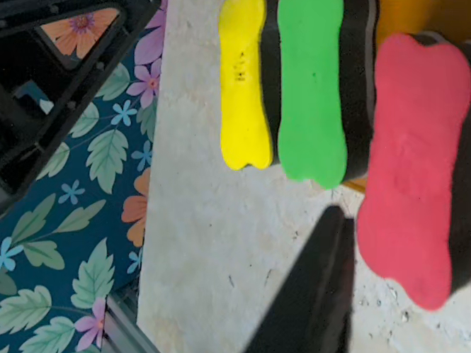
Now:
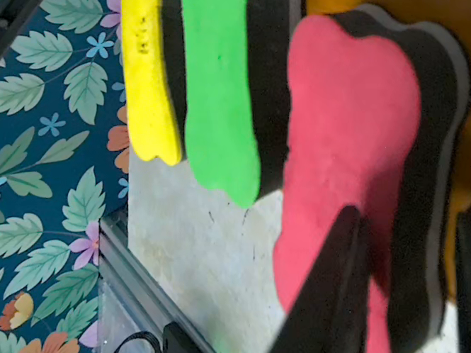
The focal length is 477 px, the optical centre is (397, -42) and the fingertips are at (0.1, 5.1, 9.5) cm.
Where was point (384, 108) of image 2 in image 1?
[448, 91]
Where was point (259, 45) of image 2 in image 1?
[346, 63]
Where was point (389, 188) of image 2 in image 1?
[451, 147]
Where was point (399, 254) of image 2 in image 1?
[456, 196]
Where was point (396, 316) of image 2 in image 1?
[454, 242]
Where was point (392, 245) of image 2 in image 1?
[451, 188]
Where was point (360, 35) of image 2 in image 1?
[430, 44]
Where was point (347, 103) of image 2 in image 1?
[420, 91]
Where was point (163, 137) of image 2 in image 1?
[256, 146]
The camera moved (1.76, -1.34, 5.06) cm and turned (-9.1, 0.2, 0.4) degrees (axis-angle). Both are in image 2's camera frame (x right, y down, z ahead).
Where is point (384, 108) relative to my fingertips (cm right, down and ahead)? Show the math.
In image 1: (448, 91)
Lens distortion: small
With the camera's turn undone = (448, 91) rotated by (9.1, -0.2, -0.4) degrees = (445, 12)
Shift in y = 12 - 108 = -96 px
Pixels from centre = 12 - (-42) = 54 px
Depth = (focal length * move down - pixels from centre * move ahead) / shift = (477 * (-1.34) - 54 * 5.06) / (-96) = (-639.18 - 273.24) / (-96) = -912.42 / (-96) = 9.5 cm
Right of the camera ~ -0.2 cm
Down from the camera ~ 2.8 cm
Offset = (right, down, depth) - fingertips = (-0.2, 2.8, 9.5) - (0.1, 5.1, 9.5) = (-0.3, -2.3, 0.0) cm
Would closing now pinch that exact spot? no
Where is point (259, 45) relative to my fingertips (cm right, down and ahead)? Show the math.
In image 1: (346, 63)
Lens distortion: small
With the camera's turn undone = (346, 63) rotated by (9.1, -0.2, -0.4) degrees = (346, -14)
Shift in x = 346 - 259 = 87 px
Pixels from centre = 346 - 397 = -51 px
Depth = (focal length * move right - pixels from centre * move ahead) / shift = (477 * 1.76 - (-51) * 5.06) / 87 = (839.52 - (-258.06)) / 87 = 1097.58 / 87 = 12.6 cm
Right of the camera ~ -3.7 cm
Down from the camera ~ 2.1 cm
Offset = (right, down, depth) - fingertips = (-3.7, 2.1, 12.6) - (0.1, 5.1, 9.5) = (-3.8, -3.0, 3.1) cm
Would closing now pinch that exact spot? no
